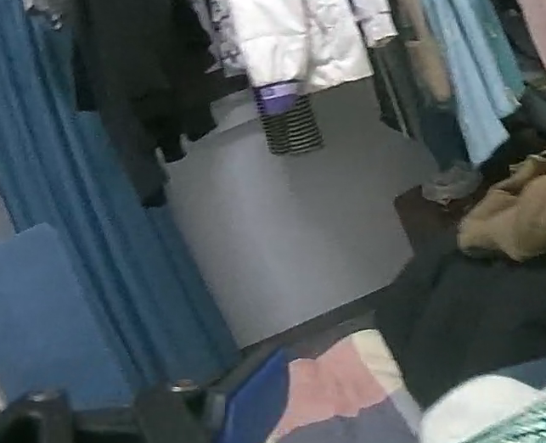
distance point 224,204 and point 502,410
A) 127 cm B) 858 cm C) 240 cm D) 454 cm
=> C) 240 cm
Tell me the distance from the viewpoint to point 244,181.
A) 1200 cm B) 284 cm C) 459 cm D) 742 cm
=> B) 284 cm
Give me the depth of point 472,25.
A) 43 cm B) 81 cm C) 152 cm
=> C) 152 cm
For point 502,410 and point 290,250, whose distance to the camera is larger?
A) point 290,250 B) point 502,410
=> A) point 290,250
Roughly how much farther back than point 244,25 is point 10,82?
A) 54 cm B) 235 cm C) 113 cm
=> C) 113 cm
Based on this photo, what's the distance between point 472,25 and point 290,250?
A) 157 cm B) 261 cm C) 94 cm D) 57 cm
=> A) 157 cm
